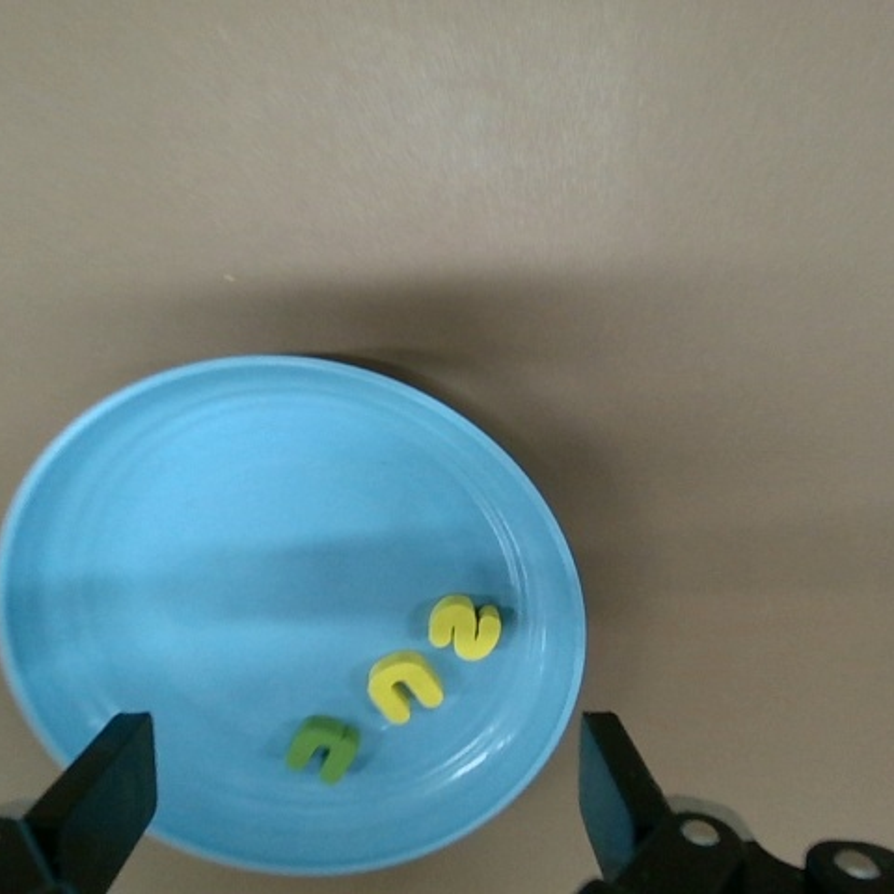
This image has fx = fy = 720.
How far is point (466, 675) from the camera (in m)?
0.26
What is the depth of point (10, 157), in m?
0.22
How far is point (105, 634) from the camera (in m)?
0.26
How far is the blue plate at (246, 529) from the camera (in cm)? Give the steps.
Actual span: about 19.5 cm
Opposite edges: (60, 438), (522, 787)
Apparent span = sqrt((522 - 60)^2 + (787 - 438)^2) = 579 px
Distance from the camera = focal length * actual span / apparent span = 720 * 19.5 / 579 = 24.2 cm
